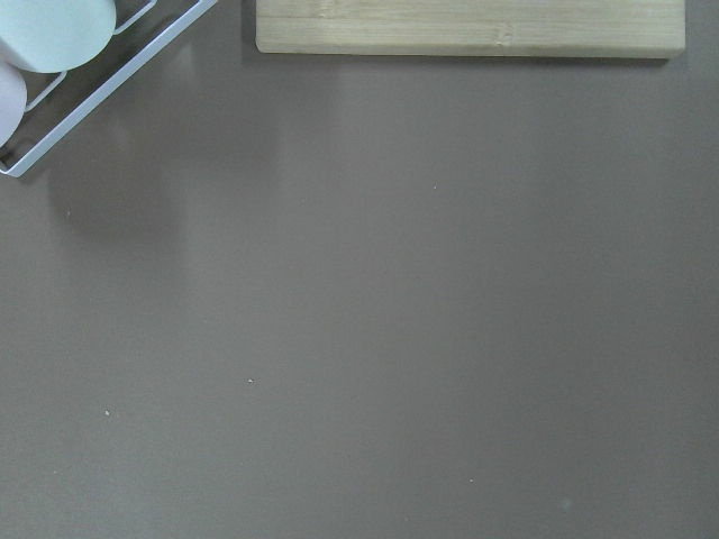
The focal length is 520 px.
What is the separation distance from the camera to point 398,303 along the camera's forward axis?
400mm

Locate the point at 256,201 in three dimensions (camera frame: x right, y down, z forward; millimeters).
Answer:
(-78, -54, 394)

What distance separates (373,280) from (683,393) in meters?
0.262

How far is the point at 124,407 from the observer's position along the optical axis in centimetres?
38.9

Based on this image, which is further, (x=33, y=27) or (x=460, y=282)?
(x=460, y=282)

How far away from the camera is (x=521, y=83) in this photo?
1.327 feet

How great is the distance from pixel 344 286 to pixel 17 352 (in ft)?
0.809

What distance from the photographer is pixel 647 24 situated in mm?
393

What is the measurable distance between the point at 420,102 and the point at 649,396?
0.958 ft

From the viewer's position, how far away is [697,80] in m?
0.412

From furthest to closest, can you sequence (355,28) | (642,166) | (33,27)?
1. (642,166)
2. (355,28)
3. (33,27)

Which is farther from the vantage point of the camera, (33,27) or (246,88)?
(246,88)

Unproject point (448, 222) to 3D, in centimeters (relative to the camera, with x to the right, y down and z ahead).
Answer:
(6.8, -3.8, 40.2)

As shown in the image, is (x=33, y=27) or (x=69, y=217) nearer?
(x=33, y=27)

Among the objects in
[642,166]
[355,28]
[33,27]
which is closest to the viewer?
[33,27]

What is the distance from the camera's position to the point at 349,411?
39.8 centimetres

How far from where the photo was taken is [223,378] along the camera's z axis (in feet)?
1.289

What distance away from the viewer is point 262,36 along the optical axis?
38.0 centimetres

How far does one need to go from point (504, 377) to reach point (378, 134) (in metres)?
0.212

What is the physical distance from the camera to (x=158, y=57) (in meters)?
0.390

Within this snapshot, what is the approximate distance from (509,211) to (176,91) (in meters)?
0.268

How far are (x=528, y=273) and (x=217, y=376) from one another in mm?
250

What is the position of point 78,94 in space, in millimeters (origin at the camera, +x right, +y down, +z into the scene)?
(-207, -131, 383)
